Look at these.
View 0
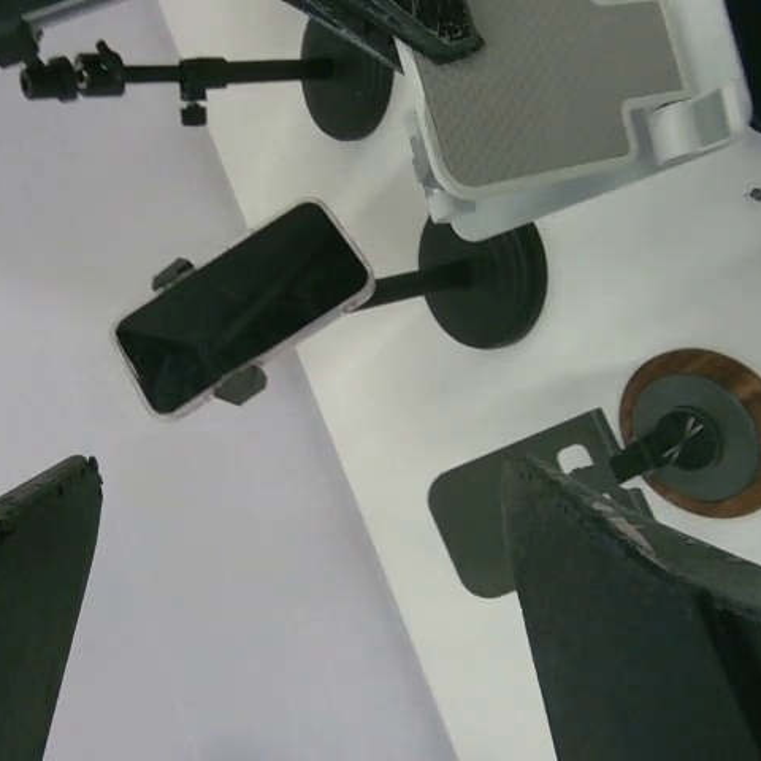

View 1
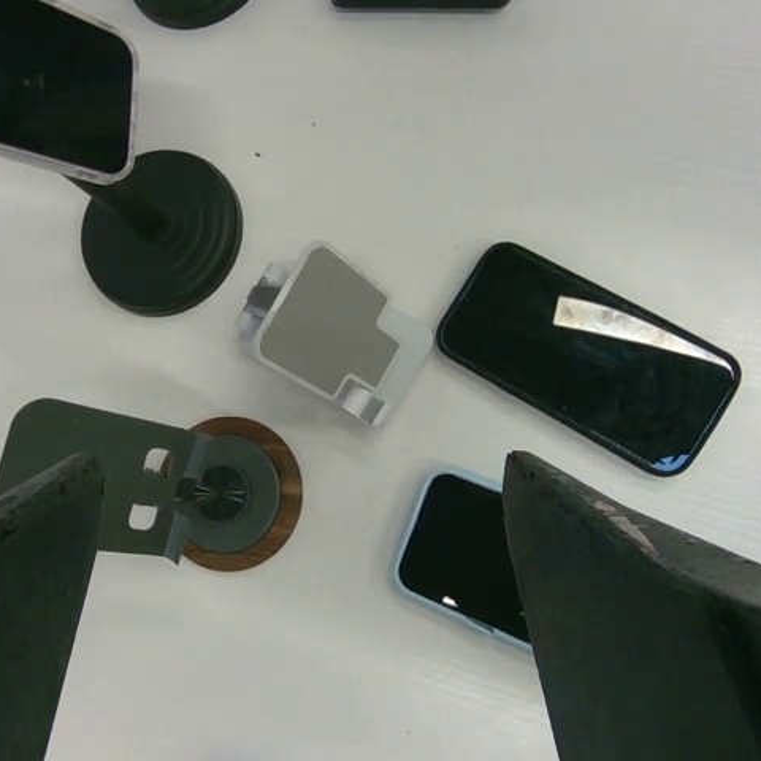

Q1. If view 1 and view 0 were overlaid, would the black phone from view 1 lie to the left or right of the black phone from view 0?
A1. Right

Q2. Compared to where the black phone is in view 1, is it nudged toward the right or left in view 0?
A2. Left

